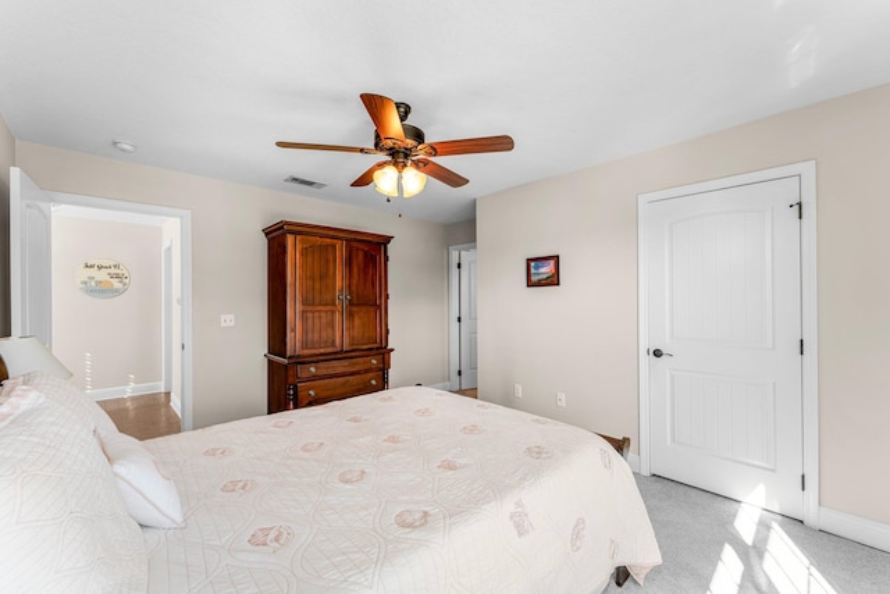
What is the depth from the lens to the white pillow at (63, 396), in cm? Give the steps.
Opposite edges: (26, 373), (118, 432)
Actual size across the line of sight ~ 29.8 cm
Apparent size = sqrt((118 - 26)**2 + (432 - 373)**2) = 109 px
Focal length ~ 380 px
Depth = focal length * actual size / apparent size = 380 * 29.8 / 109 = 103.9 cm
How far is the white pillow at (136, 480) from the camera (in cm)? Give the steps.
Opposite edges: (120, 432), (160, 529)
Actual size across the line of sight ~ 28.7 cm
Apparent size = sqrt((160 - 120)**2 + (529 - 432)**2) = 105 px
Depth = focal length * actual size / apparent size = 380 * 28.7 / 105 = 103.9 cm
